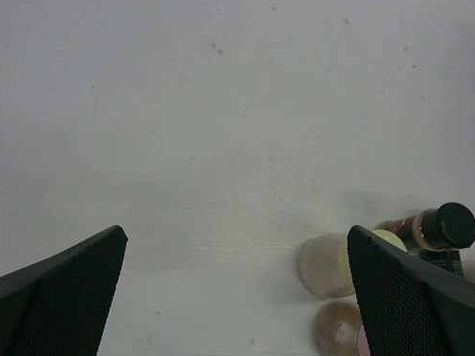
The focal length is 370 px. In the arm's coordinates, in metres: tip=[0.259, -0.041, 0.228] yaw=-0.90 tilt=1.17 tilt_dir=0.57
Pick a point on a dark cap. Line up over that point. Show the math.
Dark cap: at (449, 228)
Where the gripper would land: (186, 283)
Offset right in the image ≈ 0.211 m
Offset up in the image ≈ 0.043 m
Image right, in the arm's axes = (cos(yaw), sin(yaw)) = (cos(-0.90), sin(-0.90)) = (0.622, -0.783)
Image up, in the arm's axes = (-sin(yaw), cos(yaw)) = (0.783, 0.622)
Move = offset right · image right + offset up · image up = 0.211 · (0.622, -0.783) + 0.043 · (0.783, 0.622) = (0.165, -0.138) m
Goal = tip + move = (0.259, -0.041) + (0.165, -0.138) = (0.424, -0.179) m
Length of the move = √(0.165² + (-0.138)²) = 0.215 m
Already lined up (within 0.02 m)? 0.215 ≥ 0.02, so no
